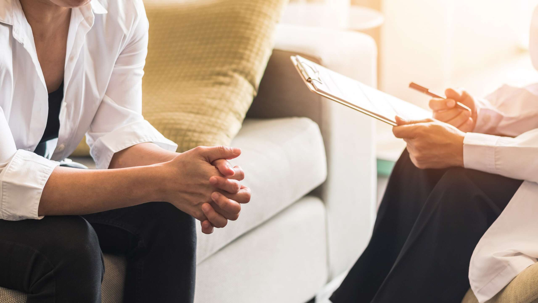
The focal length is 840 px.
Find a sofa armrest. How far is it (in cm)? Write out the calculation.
Pixel: (333, 125)
Opposite edges: (307, 28), (356, 257)
Size in pixels = √((356 - 307)² + (257 - 28)²) = 234 px
Actual size ≈ 59.7 cm
Depth = focal length × actual size / size in pixels = 840 × 59.7 / 234 = 214.3 cm
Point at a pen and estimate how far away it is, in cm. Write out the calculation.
Pixel: (434, 95)
Opposite edges: (409, 83), (470, 110)
Size in pixels = √((470 - 409)² + (110 - 83)²) = 67 px
Actual size ≈ 14.1 cm
Depth = focal length × actual size / size in pixels = 840 × 14.1 / 67 = 176.8 cm
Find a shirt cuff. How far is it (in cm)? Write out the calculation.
Pixel: (126, 141)
Opposite edges: (90, 151), (161, 133)
Size in pixels = √((161 - 90)² + (151 - 133)²) = 73 px
Actual size ≈ 14.1 cm
Depth = focal length × actual size / size in pixels = 840 × 14.1 / 73 = 162.2 cm
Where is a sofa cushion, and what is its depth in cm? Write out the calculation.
Pixel: (271, 173)
Opposite edges: (200, 262), (310, 120)
Size in pixels = √((310 - 200)² + (262 - 120)²) = 180 px
Actual size ≈ 41.1 cm
Depth = focal length × actual size / size in pixels = 840 × 41.1 / 180 = 191.8 cm
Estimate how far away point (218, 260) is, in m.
1.748
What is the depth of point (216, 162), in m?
1.456
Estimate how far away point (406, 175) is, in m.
1.763
